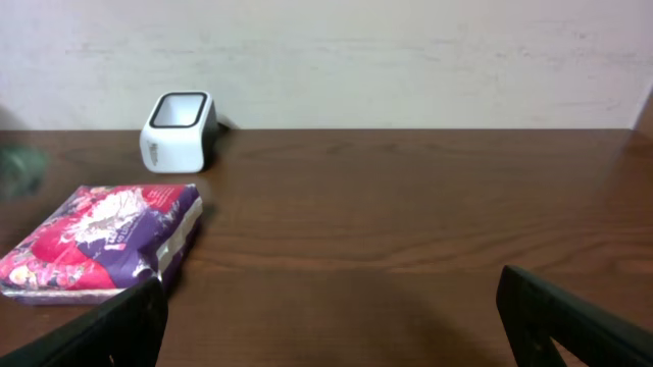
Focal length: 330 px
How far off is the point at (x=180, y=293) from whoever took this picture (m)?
0.298 m

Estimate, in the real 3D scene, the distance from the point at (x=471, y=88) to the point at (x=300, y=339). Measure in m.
0.495 m

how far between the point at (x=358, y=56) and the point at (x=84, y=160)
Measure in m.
0.464 m

